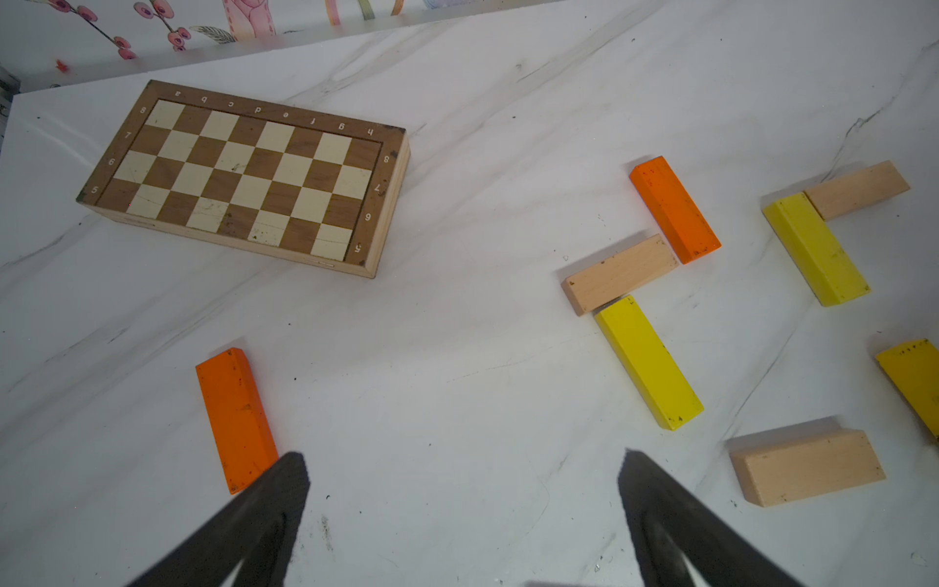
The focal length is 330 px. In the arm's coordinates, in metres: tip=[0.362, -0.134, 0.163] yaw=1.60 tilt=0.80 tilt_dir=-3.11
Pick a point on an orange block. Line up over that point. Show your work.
Orange block: pixel (233, 417)
Going straight down, the gripper lands at: (465, 433)
Gap right in the image ≈ -0.162 m
Gap up in the image ≈ 0.011 m
Image right, in the arm's axes = (cos(yaw), sin(yaw)) = (cos(1.60), sin(1.60)) = (-0.029, 1.000)
Image up, in the arm's axes = (-sin(yaw), cos(yaw)) = (-1.000, -0.029)
Move = gap right × image right + gap up × image up = -0.162 × (-0.029, 1.000) + 0.011 × (-1.000, -0.029) = (-0.006, -0.162) m
Goal = tip + move = (0.362, -0.134) + (-0.006, -0.162) = (0.356, -0.296) m
Length of the move = √((-0.006)² + (-0.162)²) = 0.162 m
Lined up already (within 0.02 m)? 0.162 ≥ 0.02, so no
